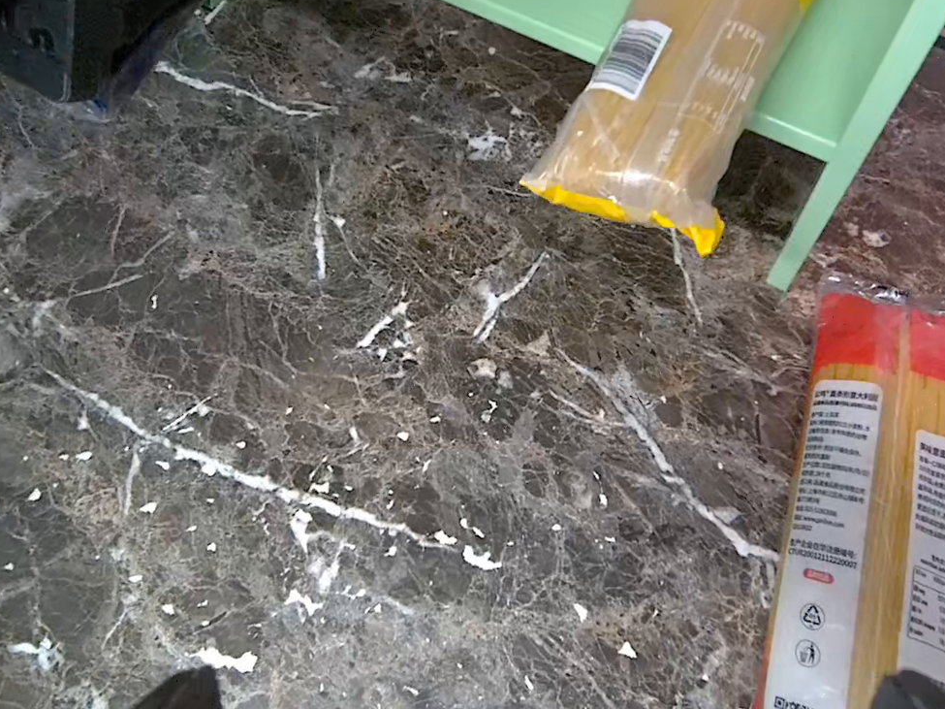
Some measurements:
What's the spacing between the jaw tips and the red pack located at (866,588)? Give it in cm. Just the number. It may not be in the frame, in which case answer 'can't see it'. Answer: 26.2
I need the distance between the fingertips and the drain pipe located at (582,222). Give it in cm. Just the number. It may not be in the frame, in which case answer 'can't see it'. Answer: can't see it
